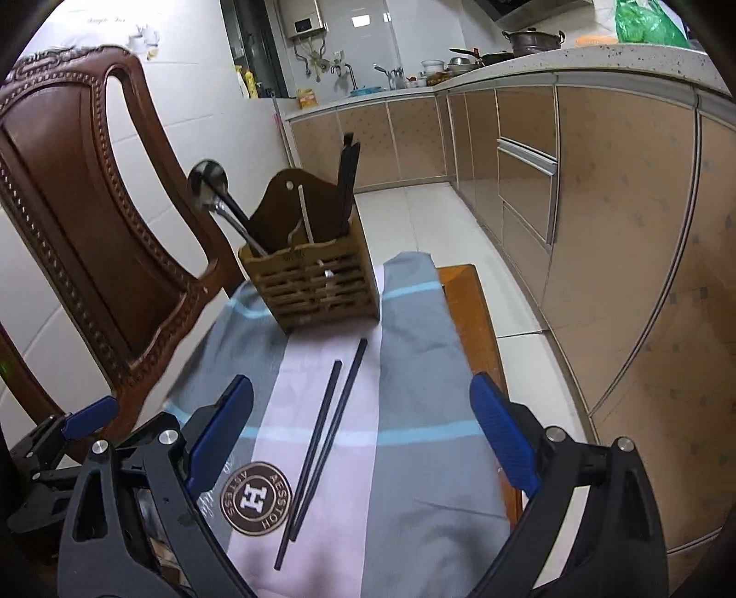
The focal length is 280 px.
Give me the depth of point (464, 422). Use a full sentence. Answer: Along the camera's viewing axis, point (464, 422) is 22.0 centimeters out.
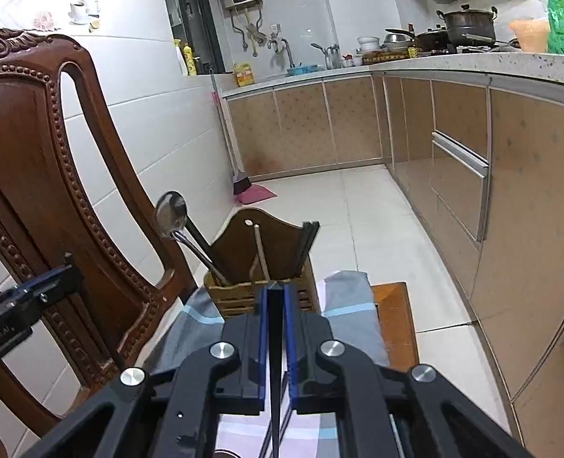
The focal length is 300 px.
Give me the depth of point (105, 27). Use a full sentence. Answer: Along the camera's viewing axis, point (105, 27) is 80.2 centimeters out.
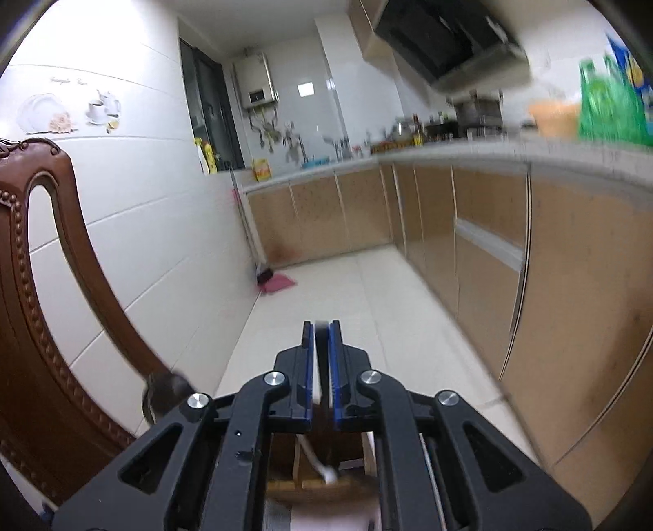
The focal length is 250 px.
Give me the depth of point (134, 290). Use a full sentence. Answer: Along the camera's viewing axis, point (134, 290) is 67.9 centimeters out.
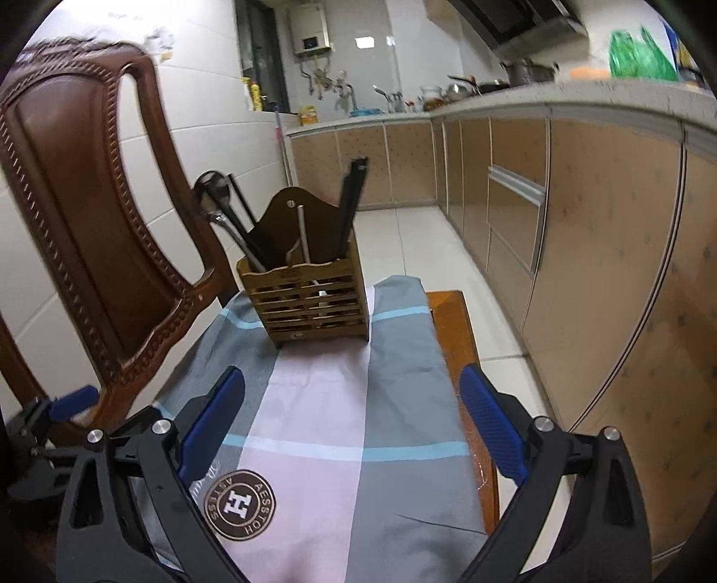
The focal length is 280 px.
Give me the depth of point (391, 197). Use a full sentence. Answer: Along the camera's viewing axis, point (391, 197) is 217.5 centimeters out.
